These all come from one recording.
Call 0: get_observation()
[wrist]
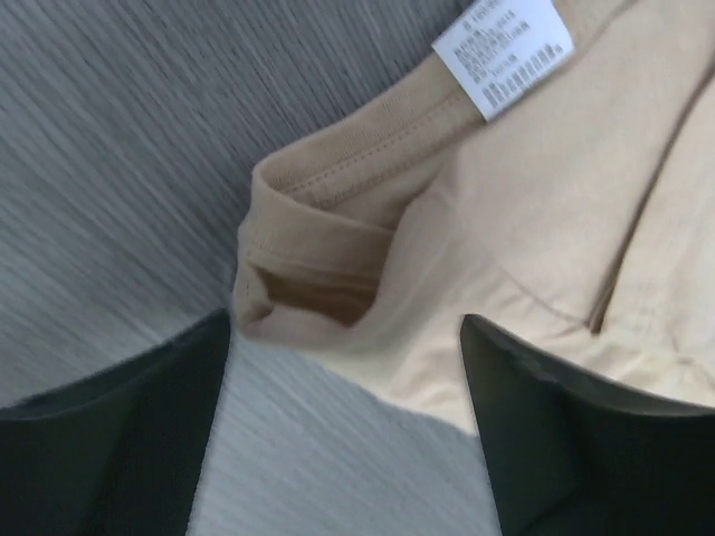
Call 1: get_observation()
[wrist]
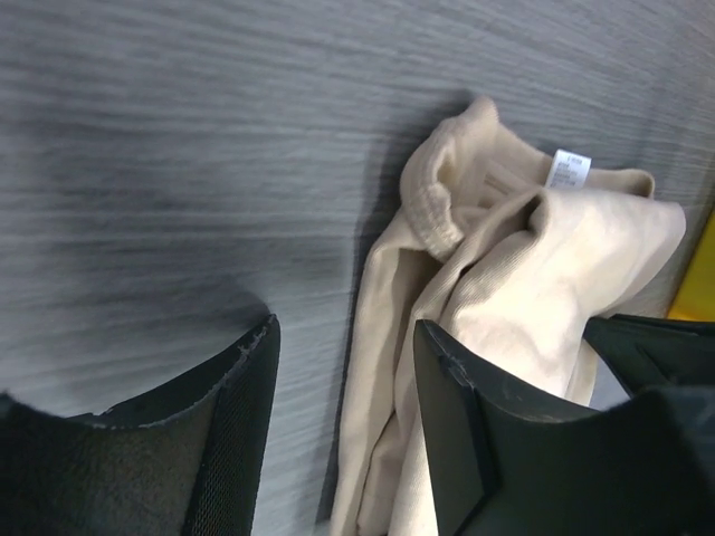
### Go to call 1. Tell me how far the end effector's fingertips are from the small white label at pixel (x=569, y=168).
0.128 m

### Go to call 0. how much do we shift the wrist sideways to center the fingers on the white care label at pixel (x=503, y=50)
Right 0.045 m

